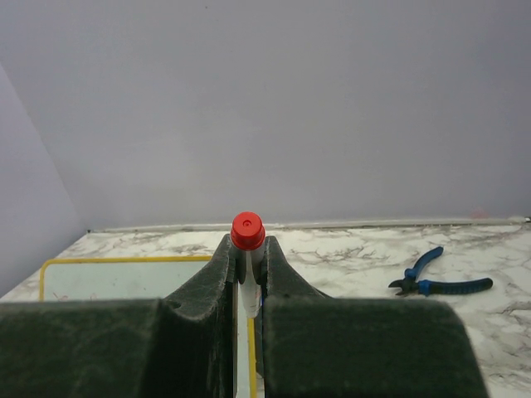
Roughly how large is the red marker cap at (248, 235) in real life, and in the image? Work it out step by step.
Physical span ~ 1.2 cm
Endpoints: (248, 211), (248, 249)
Span in pixels = 249 - 211 = 38 px
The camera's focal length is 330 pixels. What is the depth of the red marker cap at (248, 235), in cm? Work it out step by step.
Depth = focal length * physical span / span in pixels = 330 * 1.2 / 38 = 10.4 cm
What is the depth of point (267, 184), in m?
0.78
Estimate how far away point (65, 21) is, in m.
0.72
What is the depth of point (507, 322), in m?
0.45
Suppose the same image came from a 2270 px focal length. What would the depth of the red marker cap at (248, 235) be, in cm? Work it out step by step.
Depth = focal length * physical span / span in pixels = 2270 * 1.2 / 38 = 71.7 cm
